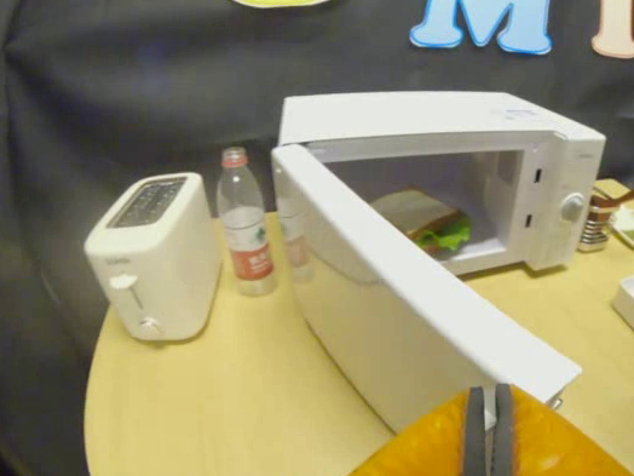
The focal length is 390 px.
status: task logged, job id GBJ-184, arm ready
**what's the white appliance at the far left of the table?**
a toaster

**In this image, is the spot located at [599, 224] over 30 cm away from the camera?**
Yes

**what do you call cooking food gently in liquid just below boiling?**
simmering

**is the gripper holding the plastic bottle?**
no, it isn't

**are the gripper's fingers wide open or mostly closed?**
mostly closed

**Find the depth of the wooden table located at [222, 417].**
About 41.7 cm

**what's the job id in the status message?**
GBJ-184

